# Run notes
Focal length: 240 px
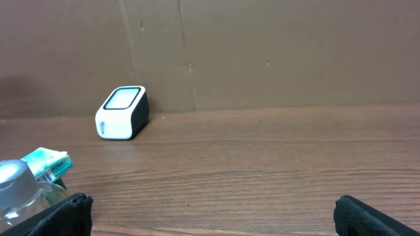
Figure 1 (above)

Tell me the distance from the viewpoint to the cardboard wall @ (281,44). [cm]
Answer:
55.8 cm
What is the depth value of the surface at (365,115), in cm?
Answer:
53.0 cm
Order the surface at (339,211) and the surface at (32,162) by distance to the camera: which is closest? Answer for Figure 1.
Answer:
the surface at (339,211)
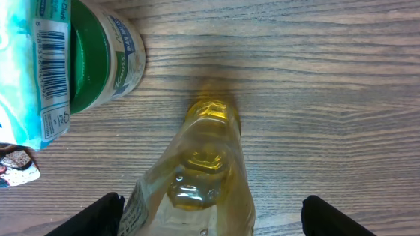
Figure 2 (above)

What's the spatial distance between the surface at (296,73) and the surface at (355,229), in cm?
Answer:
13.7 cm
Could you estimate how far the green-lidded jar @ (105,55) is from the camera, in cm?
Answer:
12.5 cm
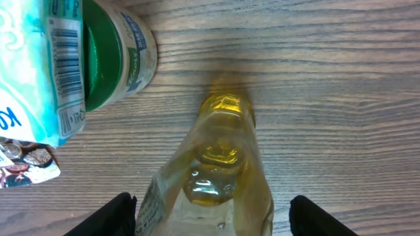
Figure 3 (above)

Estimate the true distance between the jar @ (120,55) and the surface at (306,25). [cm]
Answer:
12.8 cm
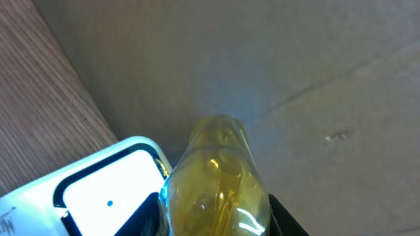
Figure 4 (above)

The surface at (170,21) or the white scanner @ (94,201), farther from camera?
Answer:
the surface at (170,21)
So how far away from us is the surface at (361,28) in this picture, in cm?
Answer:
16.6 cm
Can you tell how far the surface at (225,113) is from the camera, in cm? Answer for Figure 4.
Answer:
23.5 cm
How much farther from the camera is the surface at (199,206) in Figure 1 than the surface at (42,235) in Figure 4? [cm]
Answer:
18.3 cm
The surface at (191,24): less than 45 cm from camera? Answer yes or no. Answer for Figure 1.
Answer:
no
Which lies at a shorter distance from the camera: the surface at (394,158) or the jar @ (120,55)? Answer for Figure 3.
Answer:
the jar @ (120,55)
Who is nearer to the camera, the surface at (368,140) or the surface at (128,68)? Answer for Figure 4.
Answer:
the surface at (368,140)
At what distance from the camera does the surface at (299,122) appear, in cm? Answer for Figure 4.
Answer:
20.5 cm
